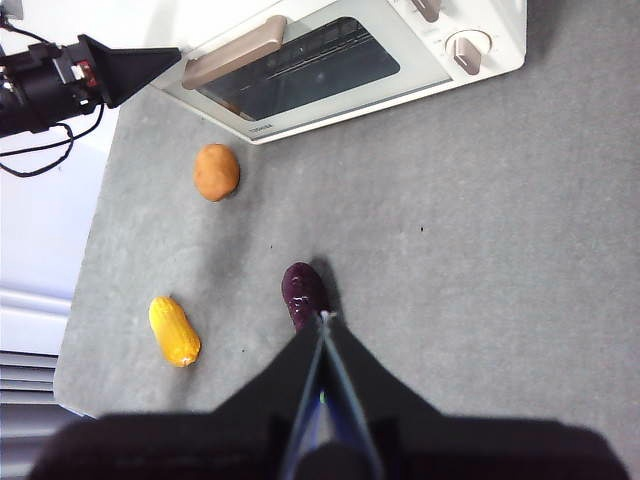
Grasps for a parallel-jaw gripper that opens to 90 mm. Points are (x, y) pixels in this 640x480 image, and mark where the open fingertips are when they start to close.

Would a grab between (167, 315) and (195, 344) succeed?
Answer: No

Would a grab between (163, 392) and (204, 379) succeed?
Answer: No

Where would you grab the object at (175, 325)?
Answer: [[177, 369], [198, 321]]

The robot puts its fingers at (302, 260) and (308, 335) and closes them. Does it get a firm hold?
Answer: Yes

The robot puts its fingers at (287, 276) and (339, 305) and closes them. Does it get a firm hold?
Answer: Yes

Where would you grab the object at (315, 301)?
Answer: [[287, 314], [333, 276]]

